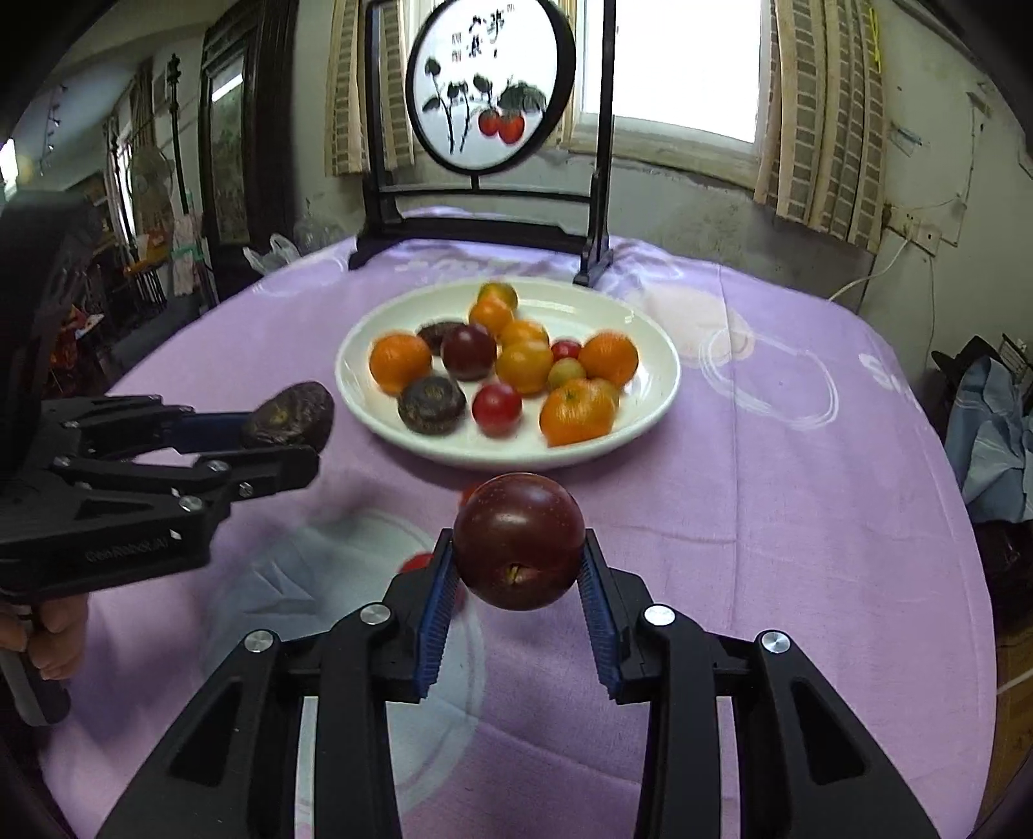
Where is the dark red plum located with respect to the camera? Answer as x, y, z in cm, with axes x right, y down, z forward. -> 0.0, 2.4, 9.7
